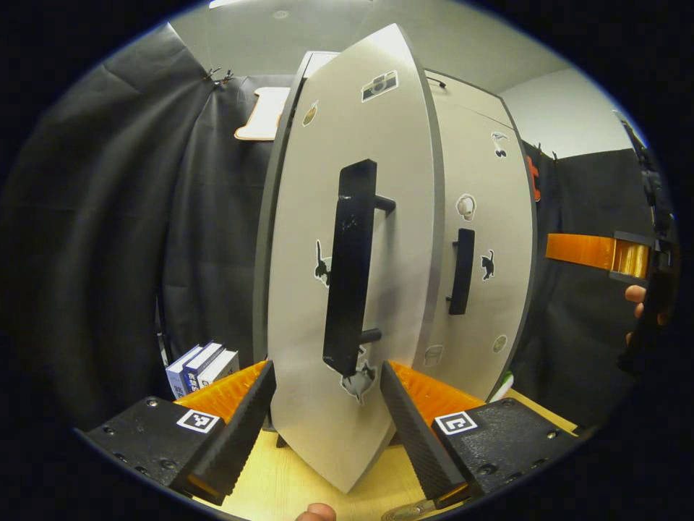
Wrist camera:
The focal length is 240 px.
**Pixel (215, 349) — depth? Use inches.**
About 17.8 in.

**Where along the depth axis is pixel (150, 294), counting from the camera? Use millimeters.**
Somewhere near 469 mm.

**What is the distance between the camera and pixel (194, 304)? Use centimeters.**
About 60.1 cm.

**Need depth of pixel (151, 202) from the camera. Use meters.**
0.446 m from the camera.

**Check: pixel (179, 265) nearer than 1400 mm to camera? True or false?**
true

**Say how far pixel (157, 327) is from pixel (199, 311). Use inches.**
Just about 6.4 in.

